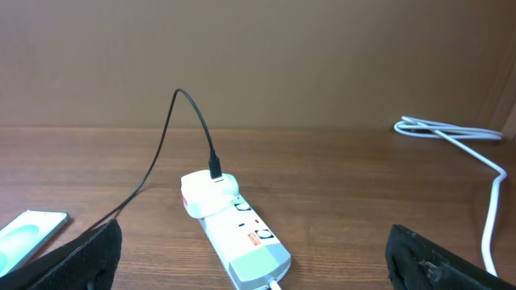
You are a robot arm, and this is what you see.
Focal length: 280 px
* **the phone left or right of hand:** Left.
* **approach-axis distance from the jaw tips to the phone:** 16.1 cm.
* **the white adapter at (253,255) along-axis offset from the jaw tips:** 13.7 cm.
